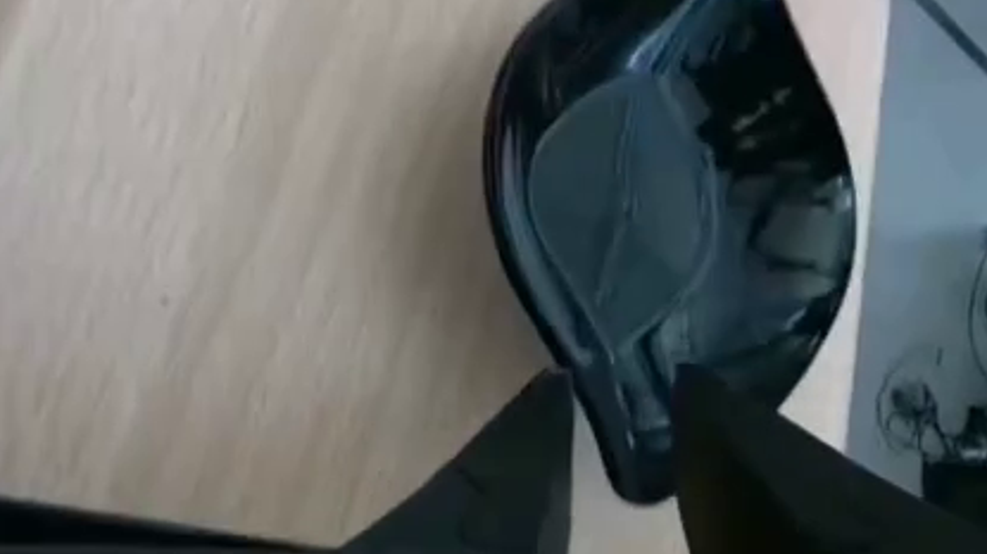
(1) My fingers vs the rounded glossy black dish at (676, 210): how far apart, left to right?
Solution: Right 13 mm.
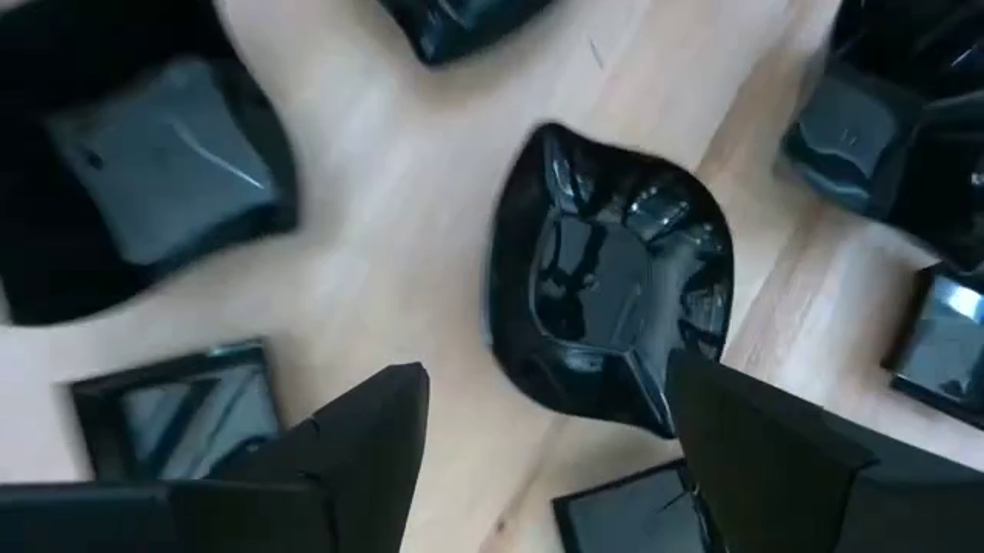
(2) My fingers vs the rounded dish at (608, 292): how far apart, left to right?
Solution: Right 24 mm.
